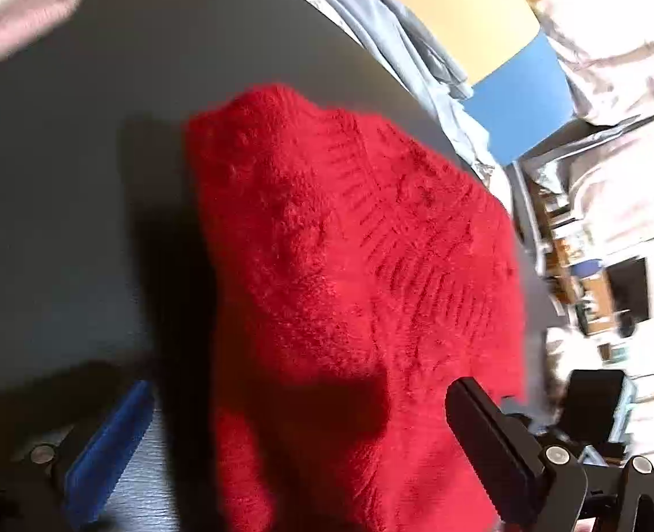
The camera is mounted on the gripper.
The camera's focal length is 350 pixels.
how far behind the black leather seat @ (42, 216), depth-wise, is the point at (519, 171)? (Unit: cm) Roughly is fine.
The point at (519, 171) is 108 centimeters farther back.
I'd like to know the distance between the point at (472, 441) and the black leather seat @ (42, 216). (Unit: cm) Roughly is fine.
Close to 16 centimeters.
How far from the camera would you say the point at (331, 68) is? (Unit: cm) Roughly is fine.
Roughly 30 centimeters from the viewpoint.
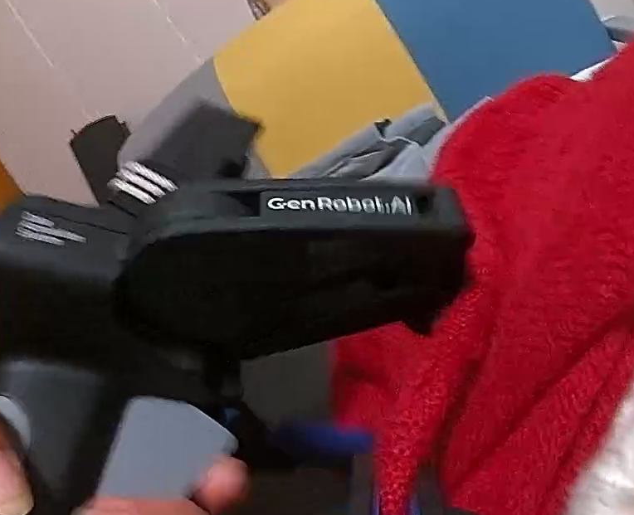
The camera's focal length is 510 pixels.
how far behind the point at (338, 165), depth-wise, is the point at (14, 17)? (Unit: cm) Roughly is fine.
The point at (14, 17) is 36 centimeters farther back.
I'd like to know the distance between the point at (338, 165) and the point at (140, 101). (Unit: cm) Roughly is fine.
Close to 77 centimeters.
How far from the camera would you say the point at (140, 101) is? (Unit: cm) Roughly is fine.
Roughly 140 centimeters from the viewpoint.
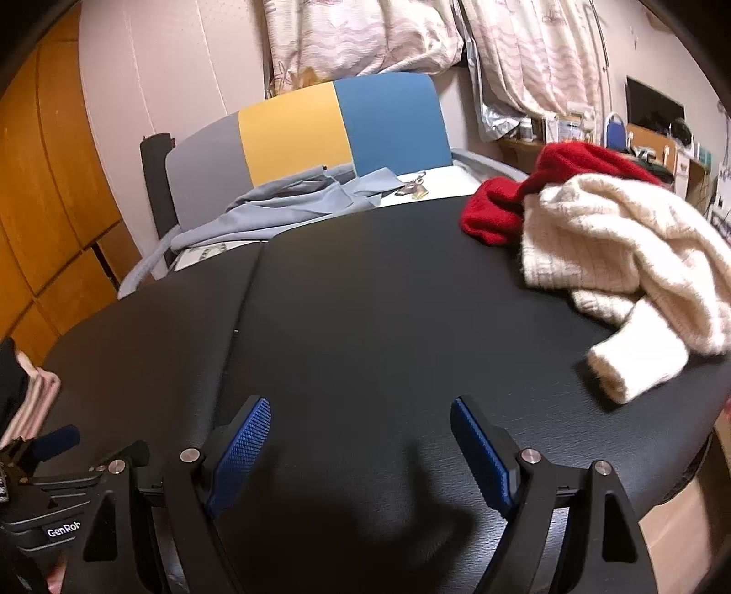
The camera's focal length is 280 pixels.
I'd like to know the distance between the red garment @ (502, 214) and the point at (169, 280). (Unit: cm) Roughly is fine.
Close to 65 centimeters.
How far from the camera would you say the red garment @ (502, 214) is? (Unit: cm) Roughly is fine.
Roughly 34 centimeters from the viewpoint.
